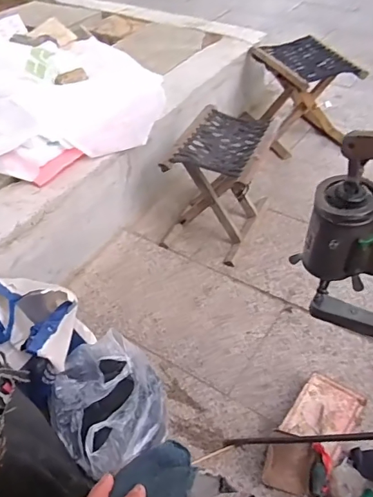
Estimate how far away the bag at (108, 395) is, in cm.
88.7
